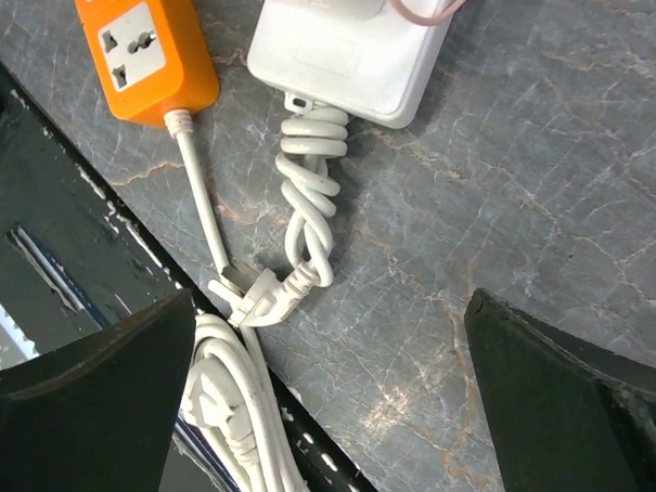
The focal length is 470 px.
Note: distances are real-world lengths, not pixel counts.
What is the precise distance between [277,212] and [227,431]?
0.116 metres

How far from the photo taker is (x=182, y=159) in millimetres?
264

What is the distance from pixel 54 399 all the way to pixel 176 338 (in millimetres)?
56

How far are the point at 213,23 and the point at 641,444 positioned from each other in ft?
0.850

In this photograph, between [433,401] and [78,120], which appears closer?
[433,401]

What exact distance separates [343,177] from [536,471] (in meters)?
0.163

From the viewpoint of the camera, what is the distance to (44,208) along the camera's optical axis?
0.299 meters

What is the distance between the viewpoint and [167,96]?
230 mm

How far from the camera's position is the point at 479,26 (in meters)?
0.207

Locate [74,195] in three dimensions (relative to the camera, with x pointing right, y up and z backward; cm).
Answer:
(-15.7, 3.1, -29.1)

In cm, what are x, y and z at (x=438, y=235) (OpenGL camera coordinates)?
(5.3, 0.5, -22.2)

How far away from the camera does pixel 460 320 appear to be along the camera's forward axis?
0.222 meters

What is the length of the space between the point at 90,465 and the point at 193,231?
0.191m

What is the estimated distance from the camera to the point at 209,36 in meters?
0.251

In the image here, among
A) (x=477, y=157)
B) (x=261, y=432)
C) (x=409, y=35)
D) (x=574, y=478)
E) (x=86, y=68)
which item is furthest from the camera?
(x=86, y=68)

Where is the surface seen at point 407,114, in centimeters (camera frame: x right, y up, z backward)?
(3.4, 5.6, -20.0)

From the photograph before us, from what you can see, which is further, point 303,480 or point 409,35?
point 303,480

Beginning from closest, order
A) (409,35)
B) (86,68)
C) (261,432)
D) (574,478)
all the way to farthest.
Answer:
(574,478), (409,35), (261,432), (86,68)

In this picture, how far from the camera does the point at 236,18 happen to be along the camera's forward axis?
9.66 inches

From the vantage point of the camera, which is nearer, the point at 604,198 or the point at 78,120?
the point at 604,198

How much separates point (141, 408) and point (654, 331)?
7.95 inches

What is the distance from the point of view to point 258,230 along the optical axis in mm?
253

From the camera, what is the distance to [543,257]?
0.680 ft
